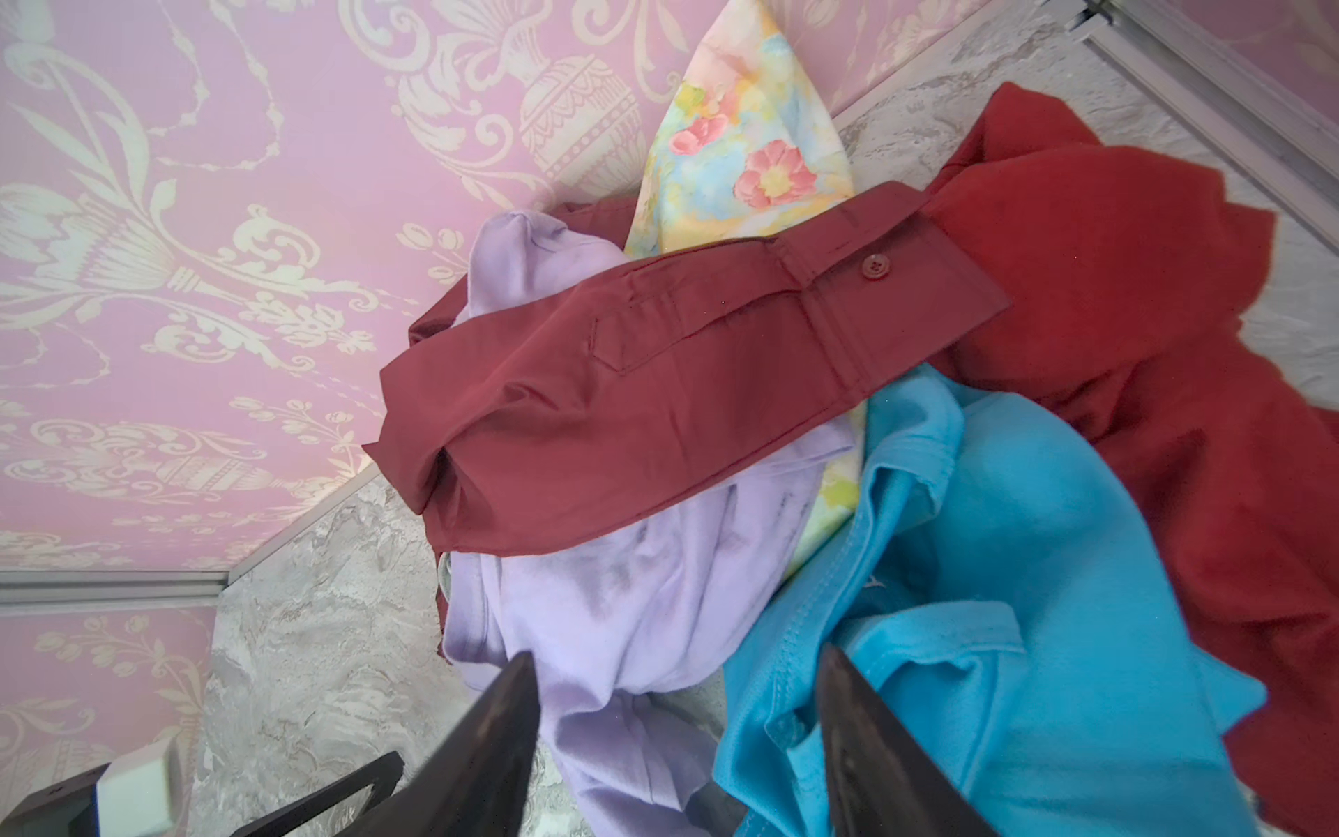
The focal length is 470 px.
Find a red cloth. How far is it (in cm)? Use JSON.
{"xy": [569, 411], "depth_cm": 21.7}
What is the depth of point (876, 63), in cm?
34.5
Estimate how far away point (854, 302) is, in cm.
21.0
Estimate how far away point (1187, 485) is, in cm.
16.4
